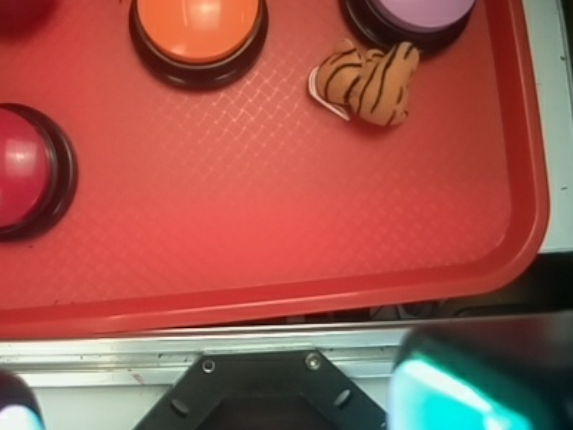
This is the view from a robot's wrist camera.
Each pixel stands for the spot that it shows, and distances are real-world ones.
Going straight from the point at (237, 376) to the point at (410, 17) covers 25 centimetres.
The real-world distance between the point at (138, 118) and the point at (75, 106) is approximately 4 centimetres.
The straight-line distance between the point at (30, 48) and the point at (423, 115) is 28 centimetres.
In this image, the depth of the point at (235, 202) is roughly 32 centimetres.
